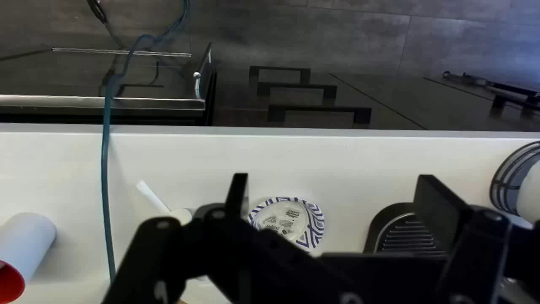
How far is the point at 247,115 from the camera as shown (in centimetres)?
68.8

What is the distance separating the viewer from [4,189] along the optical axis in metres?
0.488

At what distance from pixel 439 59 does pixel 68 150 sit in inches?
58.54

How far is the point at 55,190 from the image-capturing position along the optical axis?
500 millimetres

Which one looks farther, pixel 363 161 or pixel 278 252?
pixel 363 161

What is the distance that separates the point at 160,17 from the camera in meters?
1.218

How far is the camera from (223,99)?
81.1 centimetres

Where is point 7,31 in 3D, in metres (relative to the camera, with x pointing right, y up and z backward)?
(-1.006, 0.464, -1.182)

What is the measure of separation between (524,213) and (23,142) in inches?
35.03

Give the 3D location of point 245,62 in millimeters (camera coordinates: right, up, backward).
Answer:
(-110, 386, -1320)

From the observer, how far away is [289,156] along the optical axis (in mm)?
532

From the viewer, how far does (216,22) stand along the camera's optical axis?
124.7cm

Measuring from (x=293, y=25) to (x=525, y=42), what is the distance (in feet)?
3.571

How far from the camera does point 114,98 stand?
0.508m

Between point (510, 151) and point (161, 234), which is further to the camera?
point (510, 151)

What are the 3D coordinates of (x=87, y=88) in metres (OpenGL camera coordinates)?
(-0.332, 0.118, -0.560)

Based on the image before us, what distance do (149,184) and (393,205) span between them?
45.4cm

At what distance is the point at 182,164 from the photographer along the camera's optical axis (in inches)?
20.00

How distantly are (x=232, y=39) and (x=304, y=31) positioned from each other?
11.92 inches

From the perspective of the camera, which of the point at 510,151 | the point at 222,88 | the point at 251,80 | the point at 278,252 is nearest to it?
the point at 278,252

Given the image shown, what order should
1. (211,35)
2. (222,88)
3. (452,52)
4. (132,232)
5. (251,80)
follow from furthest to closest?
1. (452,52)
2. (211,35)
3. (251,80)
4. (222,88)
5. (132,232)

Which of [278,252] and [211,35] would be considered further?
[211,35]

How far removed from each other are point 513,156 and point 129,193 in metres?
0.704
